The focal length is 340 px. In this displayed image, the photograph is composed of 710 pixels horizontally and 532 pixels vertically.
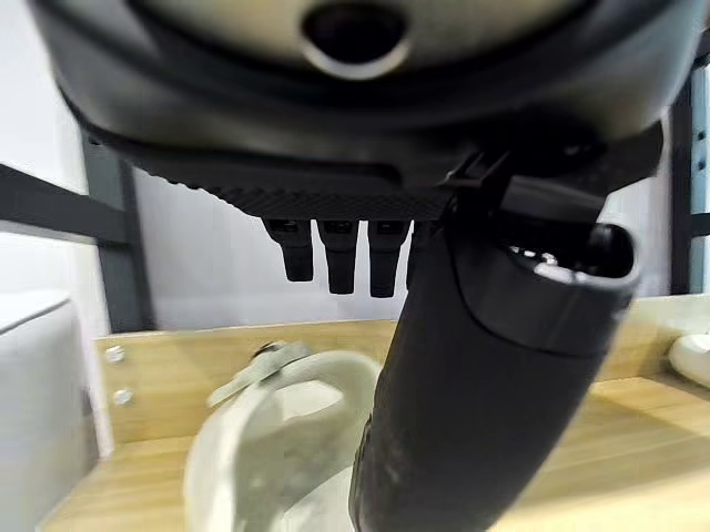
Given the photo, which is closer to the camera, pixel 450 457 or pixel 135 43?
pixel 135 43

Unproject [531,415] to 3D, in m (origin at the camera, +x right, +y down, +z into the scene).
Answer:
(0.030, 0.026, 0.063)

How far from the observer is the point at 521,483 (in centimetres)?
7.3

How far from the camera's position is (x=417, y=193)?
0.07 m

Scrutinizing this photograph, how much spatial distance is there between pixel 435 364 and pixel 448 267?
0.065 ft

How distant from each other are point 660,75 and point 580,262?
0.03 m

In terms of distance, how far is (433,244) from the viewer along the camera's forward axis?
6.4 centimetres

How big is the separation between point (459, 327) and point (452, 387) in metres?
0.01

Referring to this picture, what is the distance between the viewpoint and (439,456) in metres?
0.07

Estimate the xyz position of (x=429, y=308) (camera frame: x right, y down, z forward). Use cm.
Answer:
(1.1, 0.6, 6.5)

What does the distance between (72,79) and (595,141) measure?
0.07 metres

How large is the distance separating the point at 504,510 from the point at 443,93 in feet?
0.29

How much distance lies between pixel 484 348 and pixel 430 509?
0.160ft

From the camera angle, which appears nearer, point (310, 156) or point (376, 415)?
point (310, 156)

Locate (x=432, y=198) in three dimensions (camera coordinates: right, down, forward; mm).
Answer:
(12, -17, 70)

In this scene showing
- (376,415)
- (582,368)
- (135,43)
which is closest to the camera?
(135,43)

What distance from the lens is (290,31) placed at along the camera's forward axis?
37mm

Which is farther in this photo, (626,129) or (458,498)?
(458,498)

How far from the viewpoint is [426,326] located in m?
0.07

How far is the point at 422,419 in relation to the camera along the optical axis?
0.07m

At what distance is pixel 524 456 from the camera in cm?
6.8

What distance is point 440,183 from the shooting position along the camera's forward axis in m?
0.06

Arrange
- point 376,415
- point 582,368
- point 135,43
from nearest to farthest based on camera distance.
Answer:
point 135,43 → point 582,368 → point 376,415
